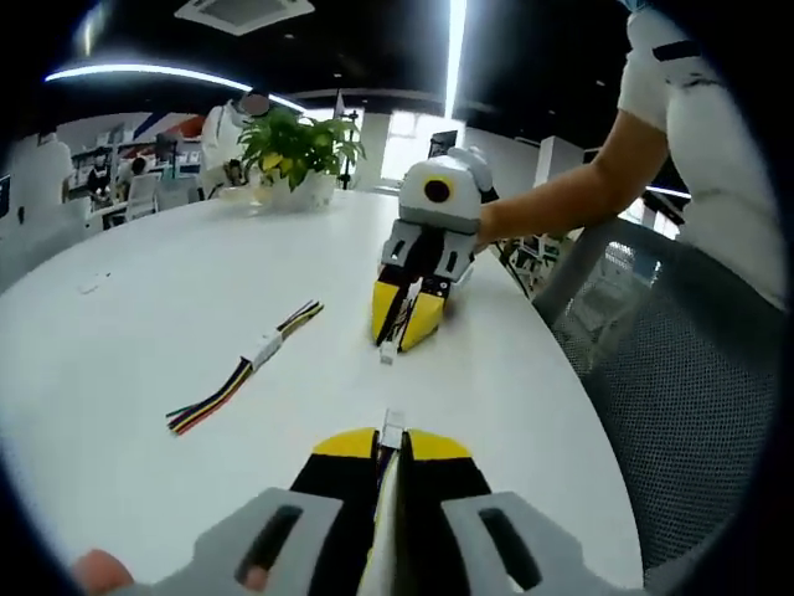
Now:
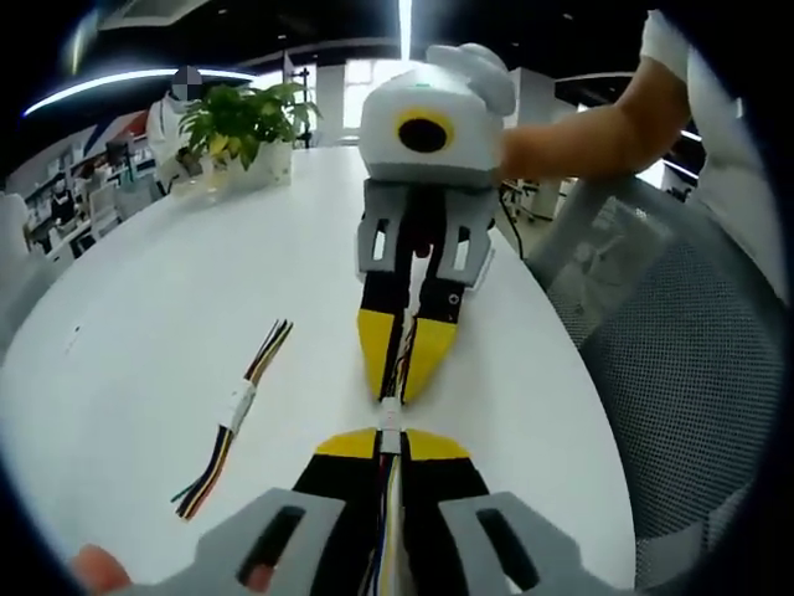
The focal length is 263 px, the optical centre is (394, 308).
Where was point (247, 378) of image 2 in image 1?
[278, 329]
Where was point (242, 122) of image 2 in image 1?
[296, 146]
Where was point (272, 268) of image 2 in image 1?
[309, 269]
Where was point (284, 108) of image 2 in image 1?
[335, 143]
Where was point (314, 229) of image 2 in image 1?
[349, 249]
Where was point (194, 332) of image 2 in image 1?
[230, 297]
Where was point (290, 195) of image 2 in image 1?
[327, 222]
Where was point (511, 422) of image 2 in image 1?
[508, 407]
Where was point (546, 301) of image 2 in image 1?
[548, 330]
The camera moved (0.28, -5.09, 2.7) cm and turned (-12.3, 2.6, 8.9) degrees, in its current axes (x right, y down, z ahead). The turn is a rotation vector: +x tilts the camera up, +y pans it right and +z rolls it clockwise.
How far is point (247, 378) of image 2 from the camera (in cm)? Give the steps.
Same point in image 1: (278, 329)
Lens distortion: too large to triangulate
Estimated depth ≈ 14.4 cm
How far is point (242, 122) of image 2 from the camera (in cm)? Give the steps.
Same point in image 1: (296, 146)
Lens distortion: too large to triangulate
Estimated depth ≈ 42.5 cm
